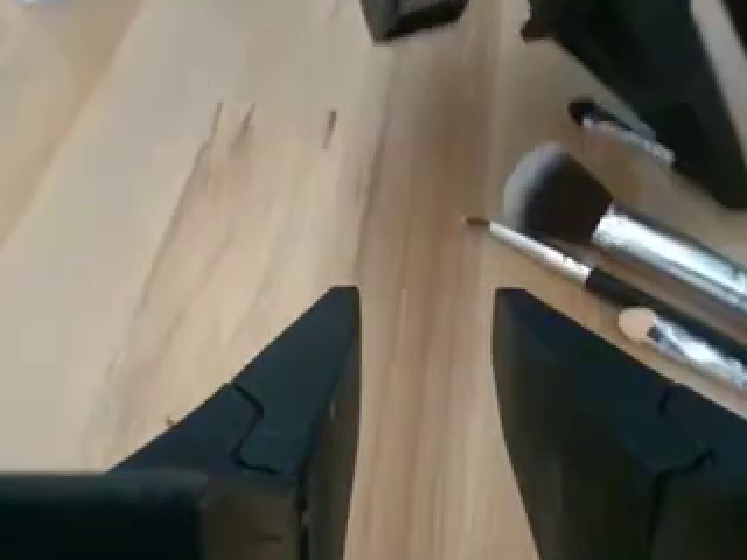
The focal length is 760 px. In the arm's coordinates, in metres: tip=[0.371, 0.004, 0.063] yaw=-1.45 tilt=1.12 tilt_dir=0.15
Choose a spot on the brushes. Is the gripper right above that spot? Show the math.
Brushes: at (689, 264)
Spot straight below the gripper: (425, 518)
Gap right in the picture ~ 0.072 m
Gap up in the picture ~ 0.061 m
Picture right, in the arm's axes = (cos(yaw), sin(yaw)) = (cos(-1.45), sin(-1.45)) = (0.121, -0.993)
Picture up, in the arm's axes = (-sin(yaw), cos(yaw)) = (0.993, 0.121)
Move = gap right * picture right + gap up * picture up = 0.072 * (0.121, -0.993) + 0.061 * (0.993, 0.121) = (0.069, -0.064) m
Target = tip + move = (0.371, 0.004) + (0.069, -0.064) = (0.440, -0.060) m
Length of the move = sqrt(0.069**2 + (-0.064)**2) = 0.094 m
Lined up (within 0.02 m)? 0.094 >= 0.02, so no
